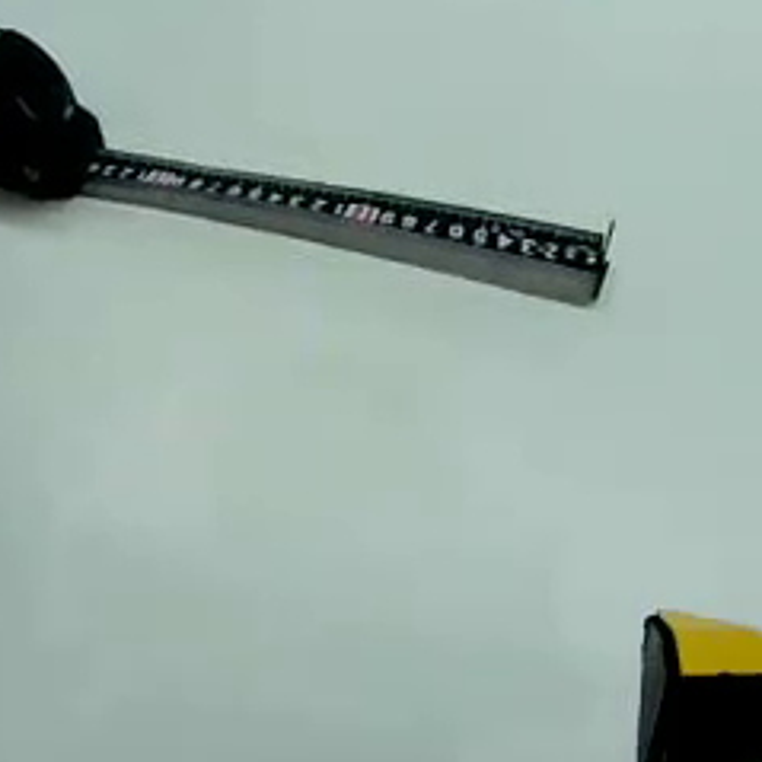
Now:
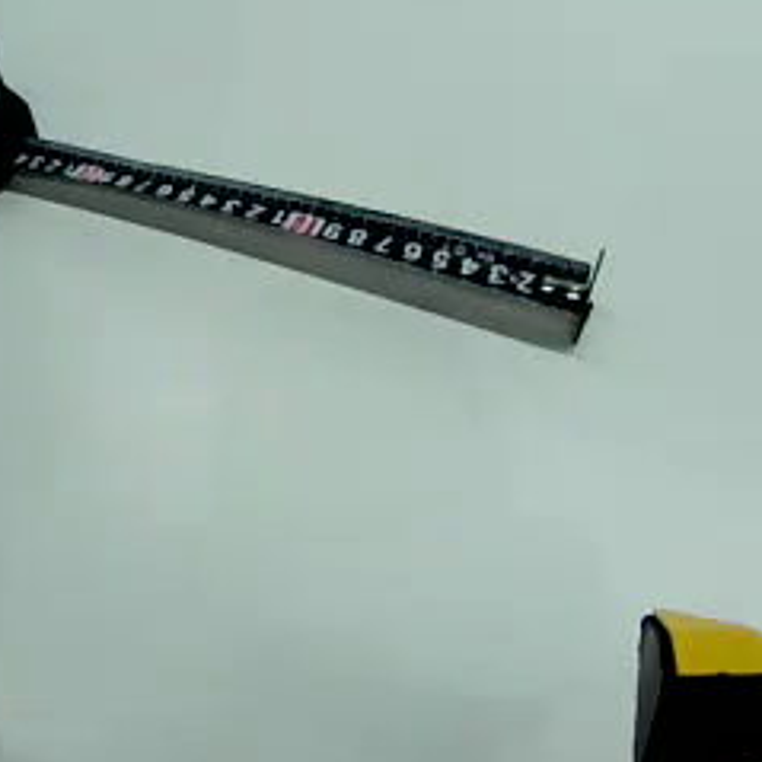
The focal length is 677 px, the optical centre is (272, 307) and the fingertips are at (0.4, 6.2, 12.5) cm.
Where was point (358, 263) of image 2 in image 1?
[410, 244]
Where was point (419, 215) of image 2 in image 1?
[458, 201]
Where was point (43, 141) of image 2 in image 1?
[112, 152]
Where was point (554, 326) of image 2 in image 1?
[576, 287]
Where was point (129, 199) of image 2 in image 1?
[200, 199]
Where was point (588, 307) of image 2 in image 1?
[604, 269]
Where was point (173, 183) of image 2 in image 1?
[241, 184]
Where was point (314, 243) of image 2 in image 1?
[371, 229]
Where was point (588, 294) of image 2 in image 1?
[603, 258]
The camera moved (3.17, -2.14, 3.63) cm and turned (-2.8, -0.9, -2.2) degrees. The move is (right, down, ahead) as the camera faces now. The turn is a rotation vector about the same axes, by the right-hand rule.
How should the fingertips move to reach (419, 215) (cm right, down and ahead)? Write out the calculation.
In image 1: (458, 201)
Lens distortion: small
Without the rotation = (458, 201) rotated by (2.8, 0.9, 2.2) degrees = (476, 174)
Disparity in x = 476 - 419 = 57 px
Pixels from centre = 476 - 272 = 204 px
Depth = (focal length × move right - pixels from centre × move ahead) / disparity = (677 × 3.17 - 204 × 3.63) / 57 = (2146.09 - 740.52) / 57 = 1405.57 / 57 = 24.7 cm
Right of the camera ≈ 5.5 cm
Down from the camera ≈ -3.5 cm
Offset = (right, down, depth) - fingertips = (5.5, -3.5, 24.7) - (0.4, 6.2, 12.5) = (5.1, -9.7, 12.2) cm
Between the fingers? no
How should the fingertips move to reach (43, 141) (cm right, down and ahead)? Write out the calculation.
In image 1: (112, 152)
Lens distortion: too large to triangulate
Estimated depth ≈ 29.1 cm
Right of the camera ≈ -10.5 cm
Down from the camera ≈ -7.6 cm
Offset = (right, down, depth) - fingertips = (-10.5, -7.6, 29.1) - (0.4, 6.2, 12.5) = (-10.9, -13.8, 16.6) cm
Between the fingers? no
